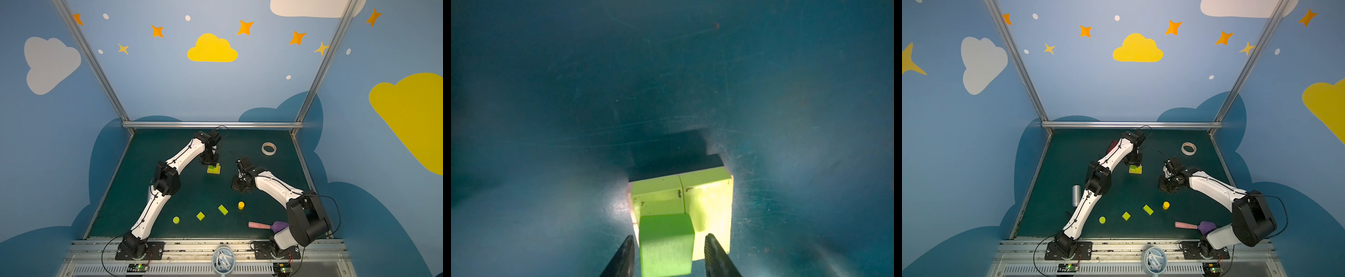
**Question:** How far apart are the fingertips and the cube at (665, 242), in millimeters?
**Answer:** Approx. 11mm

